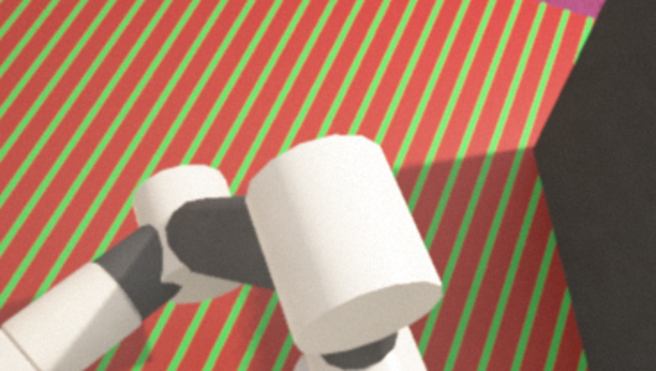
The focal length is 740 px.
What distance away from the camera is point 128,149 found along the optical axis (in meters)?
0.75

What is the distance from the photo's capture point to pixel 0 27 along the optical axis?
82.2cm

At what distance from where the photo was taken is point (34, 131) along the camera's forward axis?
754mm

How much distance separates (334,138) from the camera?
0.35 m

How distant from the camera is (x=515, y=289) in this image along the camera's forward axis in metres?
0.68

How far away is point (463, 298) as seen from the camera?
0.67m

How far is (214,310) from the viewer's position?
65.9 cm

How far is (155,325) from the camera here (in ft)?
2.13
